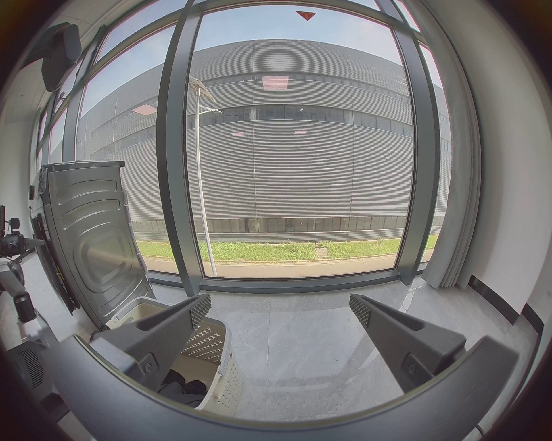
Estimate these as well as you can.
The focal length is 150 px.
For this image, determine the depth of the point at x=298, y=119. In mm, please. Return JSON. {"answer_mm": 676}
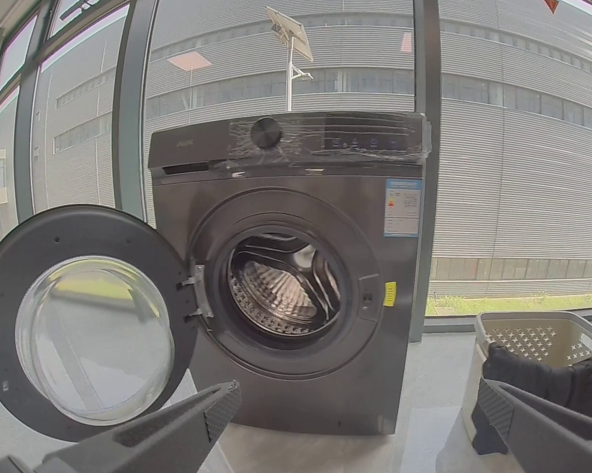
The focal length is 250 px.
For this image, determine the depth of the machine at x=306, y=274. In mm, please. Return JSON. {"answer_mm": 555}
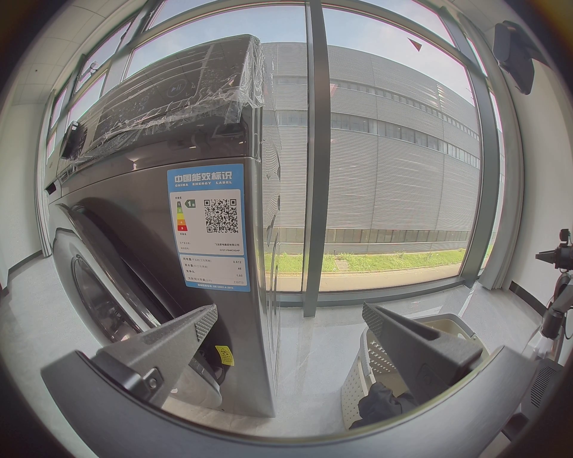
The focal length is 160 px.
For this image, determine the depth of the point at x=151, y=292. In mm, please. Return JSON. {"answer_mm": 121}
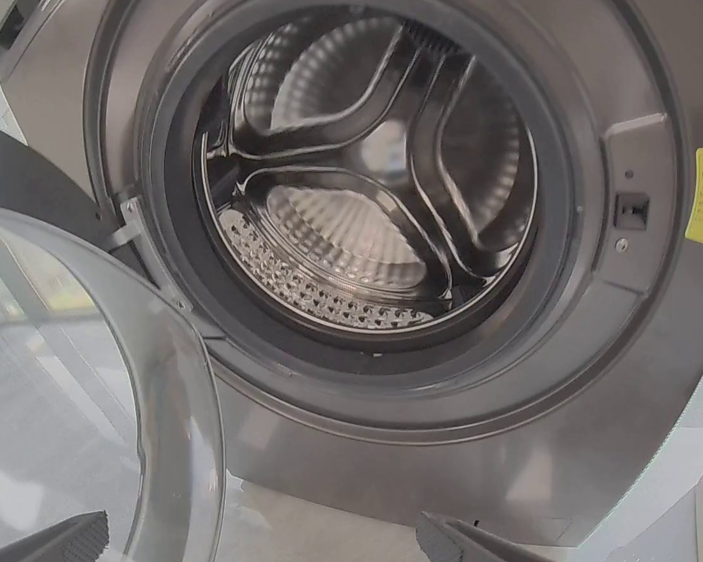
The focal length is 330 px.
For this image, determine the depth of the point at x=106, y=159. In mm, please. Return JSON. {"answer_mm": 244}
